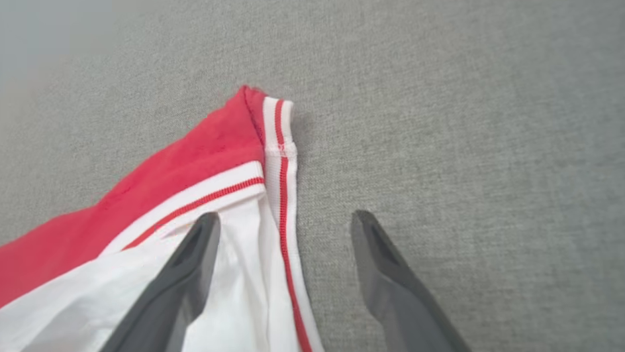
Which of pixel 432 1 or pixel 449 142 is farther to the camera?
pixel 432 1

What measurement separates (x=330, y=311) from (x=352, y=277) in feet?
0.04

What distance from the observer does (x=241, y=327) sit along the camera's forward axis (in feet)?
0.37

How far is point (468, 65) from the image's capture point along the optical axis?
0.415ft

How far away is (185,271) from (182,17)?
0.23 m

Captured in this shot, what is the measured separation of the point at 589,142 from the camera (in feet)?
0.33

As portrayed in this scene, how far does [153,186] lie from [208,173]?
0.102ft

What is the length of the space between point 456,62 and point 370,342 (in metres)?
0.10

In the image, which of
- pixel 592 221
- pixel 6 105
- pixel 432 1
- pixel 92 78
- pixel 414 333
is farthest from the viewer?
pixel 6 105

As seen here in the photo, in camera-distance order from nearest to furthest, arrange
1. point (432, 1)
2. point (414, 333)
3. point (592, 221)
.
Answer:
point (414, 333) < point (592, 221) < point (432, 1)

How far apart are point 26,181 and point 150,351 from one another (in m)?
0.28

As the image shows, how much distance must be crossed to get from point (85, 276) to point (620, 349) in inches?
6.96

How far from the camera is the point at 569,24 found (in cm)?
11.7

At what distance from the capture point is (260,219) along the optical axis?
126mm

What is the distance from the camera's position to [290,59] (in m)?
0.17

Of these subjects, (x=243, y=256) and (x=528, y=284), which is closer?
(x=528, y=284)

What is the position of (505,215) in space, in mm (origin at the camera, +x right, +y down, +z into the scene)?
(57, 12, 103)

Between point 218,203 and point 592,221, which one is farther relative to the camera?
point 218,203

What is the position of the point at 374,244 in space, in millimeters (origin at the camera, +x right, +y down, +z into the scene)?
(17, 19, 92)

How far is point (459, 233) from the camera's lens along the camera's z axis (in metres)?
0.11

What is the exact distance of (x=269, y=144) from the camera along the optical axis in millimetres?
138

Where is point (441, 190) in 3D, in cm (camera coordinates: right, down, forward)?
(4.2, 0.5, 11.3)

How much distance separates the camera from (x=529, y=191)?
10.2cm
